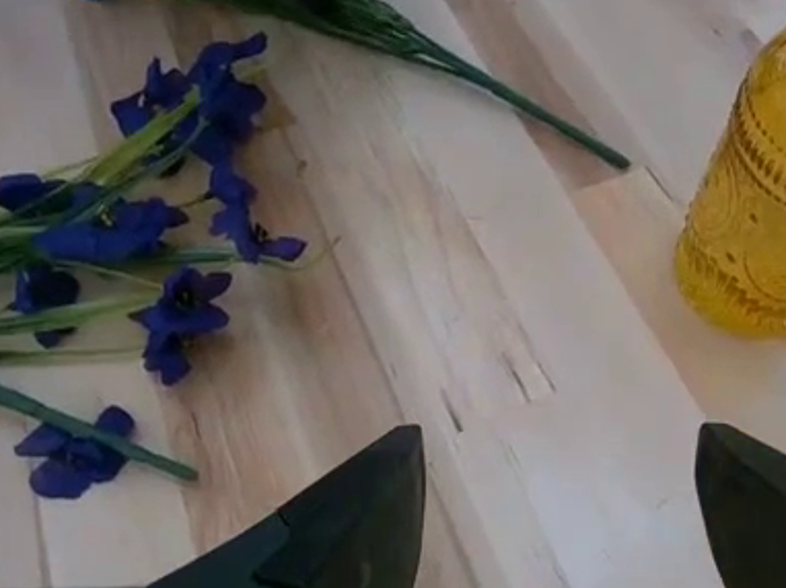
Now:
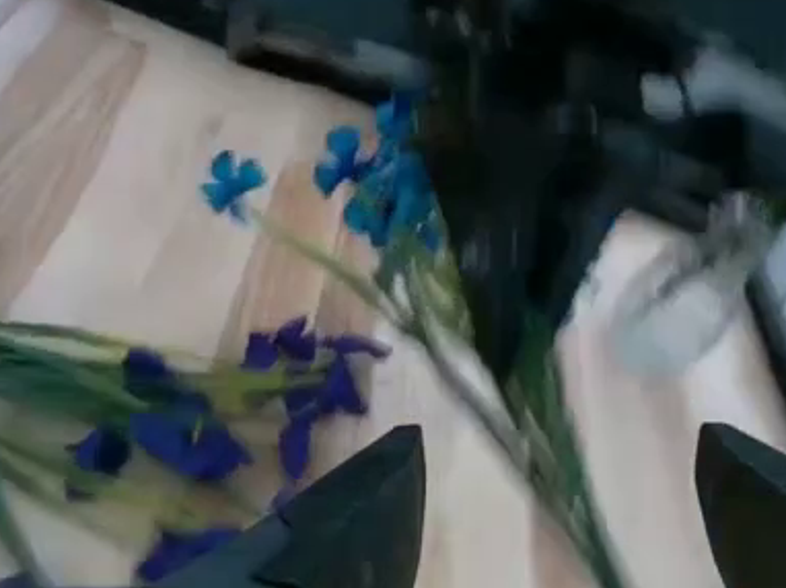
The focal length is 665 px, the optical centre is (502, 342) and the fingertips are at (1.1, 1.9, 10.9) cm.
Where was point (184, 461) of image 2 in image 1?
[103, 248]
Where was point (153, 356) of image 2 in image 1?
[21, 178]
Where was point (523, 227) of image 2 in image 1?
out of view
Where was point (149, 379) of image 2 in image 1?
[35, 201]
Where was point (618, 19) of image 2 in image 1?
out of view
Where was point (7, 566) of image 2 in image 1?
[26, 423]
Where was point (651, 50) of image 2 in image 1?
out of view
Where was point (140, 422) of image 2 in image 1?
[45, 240]
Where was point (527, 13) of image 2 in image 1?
out of view
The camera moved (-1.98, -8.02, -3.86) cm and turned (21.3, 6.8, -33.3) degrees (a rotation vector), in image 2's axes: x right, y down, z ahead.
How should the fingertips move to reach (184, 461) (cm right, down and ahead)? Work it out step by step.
Match in image 1: (103, 248)
Lens distortion: small
Corrected for the turn = (103, 248) rotated by (-21.3, -6.8, 33.3) degrees = (67, 251)
Shift in y = 251 - 461 = -210 px
Pixels from centre = 251 - 342 = -91 px
Depth = (focal length * move down - pixels from centre * move ahead) / shift = (665 * (-8.02) - (-91) * (-3.86)) / (-210) = (-5333.3 - 351.26) / (-210) = -5684.56 / (-210) = 27.1 cm
Right of the camera = (x - centre x) * depth / focal length = (184 - 502) * 27.1 / 665 = -13.0 cm
Down from the camera = (y - centre y) * depth / focal length = (461 - 342) * 27.1 / 665 = 4.8 cm
Offset = (right, down, depth) - fingertips = (-13.0, 4.8, 27.1) - (1.1, 1.9, 10.9) = (-14.1, 2.9, 16.2) cm
Between the fingers? no
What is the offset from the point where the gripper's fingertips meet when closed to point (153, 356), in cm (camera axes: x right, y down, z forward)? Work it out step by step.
Match in image 1: (21, 178)
Lens distortion: small
Corrected for the turn = (21, 178) rotated by (-21.3, -6.8, 33.3) degrees = (52, 156)
Shift in y = 156 - 356 = -200 px
Pixels from centre = 156 - 342 = -186 px
Depth = (focal length * move down - pixels from centre * move ahead) / shift = (665 * (-8.02) - (-186) * (-3.86)) / (-200) = (-5333.3 - 717.96) / (-200) = -6051.26 / (-200) = 30.3 cm
Right of the camera: about -16.1 cm
Down from the camera: about 0.7 cm
Offset = (right, down, depth) - fingertips = (-16.1, 0.7, 30.3) - (1.1, 1.9, 10.9) = (-17.2, -1.2, 19.4) cm
Between the fingers? no
